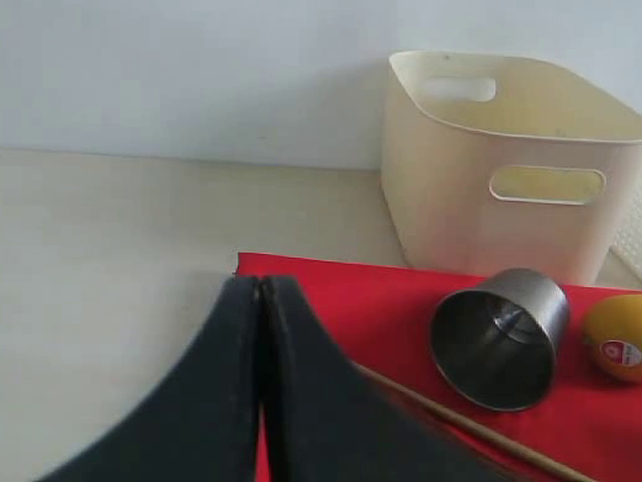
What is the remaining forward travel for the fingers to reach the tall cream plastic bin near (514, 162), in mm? 300 mm
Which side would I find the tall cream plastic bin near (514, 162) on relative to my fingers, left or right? right
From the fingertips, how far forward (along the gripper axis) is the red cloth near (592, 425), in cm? 17.7 cm
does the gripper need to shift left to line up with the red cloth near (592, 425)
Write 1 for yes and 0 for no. 0
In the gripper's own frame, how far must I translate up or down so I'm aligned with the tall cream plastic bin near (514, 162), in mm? down 81 mm
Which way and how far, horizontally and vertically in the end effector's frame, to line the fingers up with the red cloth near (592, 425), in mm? right 193 mm and down 197 mm
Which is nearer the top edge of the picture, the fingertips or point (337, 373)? the fingertips
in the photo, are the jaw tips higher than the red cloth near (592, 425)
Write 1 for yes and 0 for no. 1
